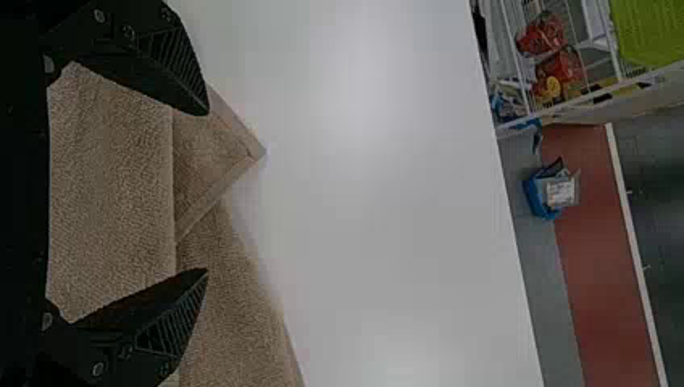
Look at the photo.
distance from the spot at pixel (654,358) to the spot at pixel (588,45), in inches? Round it.

83 inches

How do the spot at pixel (199,241) and the spot at pixel (5,192) compare, which is closer to the camera?

The spot at pixel (5,192)

Does the spot at pixel (55,153) appear deeper in the image than the spot at pixel (654,358)?

No

Give the depth of the spot at pixel (588,45) relative to the camera. (Unit: inches) Round it.

53 inches

Estimate depth: the spot at pixel (555,147). (Unit: inches) Round it.

78 inches

